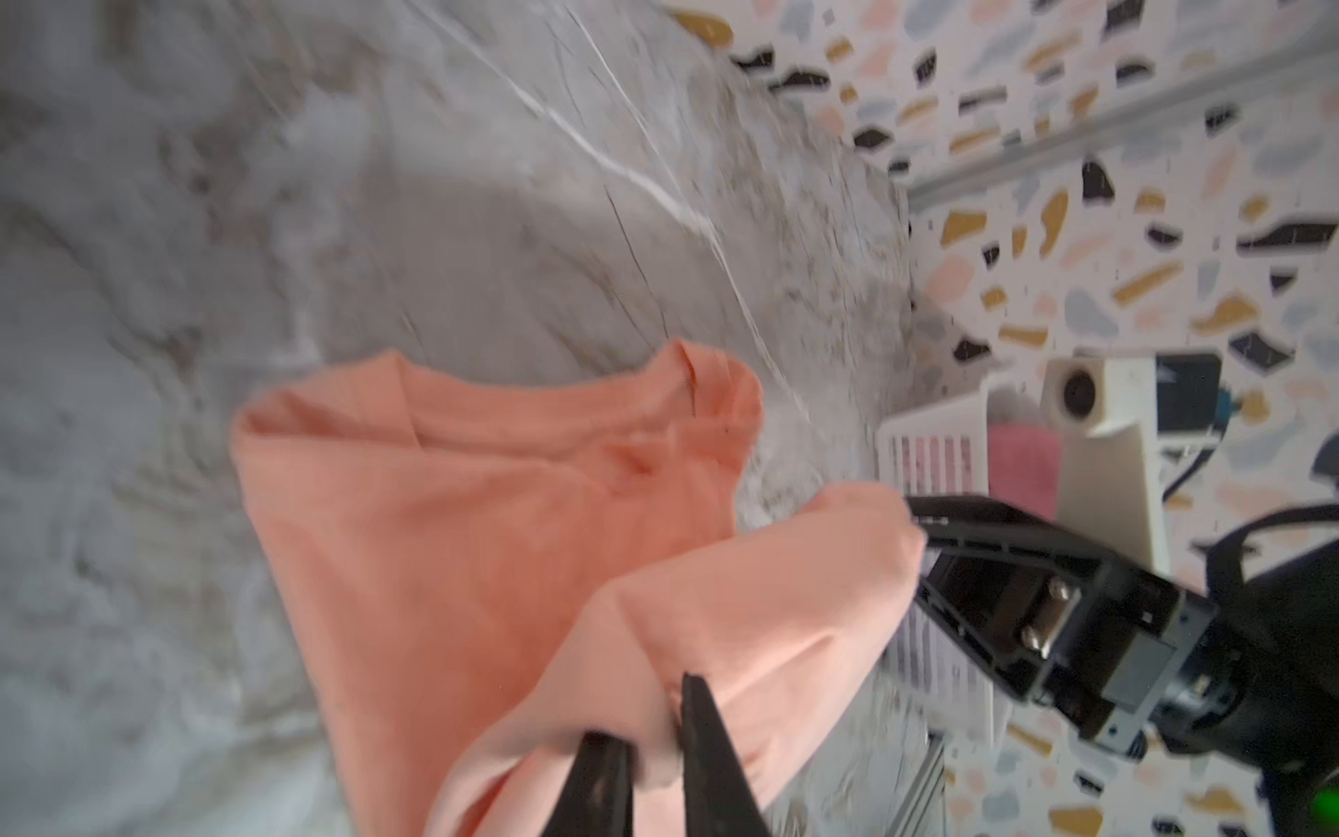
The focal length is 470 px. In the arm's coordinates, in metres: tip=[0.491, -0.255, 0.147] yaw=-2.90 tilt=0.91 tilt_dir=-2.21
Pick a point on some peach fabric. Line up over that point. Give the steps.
Peach fabric: at (434, 612)
Going straight down, the gripper lands at: (432, 599)
Error right in the image ≈ 0.000 m
Error up in the image ≈ -0.004 m
Image right, in the arm's axes = (cos(yaw), sin(yaw)) = (cos(-2.90), sin(-2.90)) = (-0.971, -0.239)
Image up, in the arm's axes = (-sin(yaw), cos(yaw)) = (0.239, -0.971)
Move = error right * image right + error up * image up = 0.000 * (-0.971, -0.239) + (-0.004) * (0.239, -0.971) = (-0.001, 0.004) m
Target = tip + move = (0.491, -0.255) + (-0.001, 0.004) = (0.490, -0.251) m
Distance to move = sqrt((-0.001)^2 + 0.004^2) = 0.004 m
Lined up before the move (within 0.02 m)? 0.004 < 0.02, so yes
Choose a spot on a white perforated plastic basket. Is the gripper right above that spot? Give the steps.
White perforated plastic basket: at (932, 440)
Going straight down, the gripper lands at: (432, 599)
Error right in the image ≈ 0.434 m
Error up in the image ≈ 0.071 m
Image right, in the arm's axes = (cos(yaw), sin(yaw)) = (cos(-2.90), sin(-2.90)) = (-0.971, -0.239)
Image up, in the arm's axes = (-sin(yaw), cos(yaw)) = (0.239, -0.971)
Move = error right * image right + error up * image up = 0.434 * (-0.971, -0.239) + 0.071 * (0.239, -0.971) = (-0.404, -0.173) m
Target = tip + move = (0.491, -0.255) + (-0.404, -0.173) = (0.087, -0.428) m
Distance to move = sqrt((-0.404)^2 + (-0.173)^2) = 0.439 m
Lined up (within 0.02 m)? 0.439 >= 0.02, so no
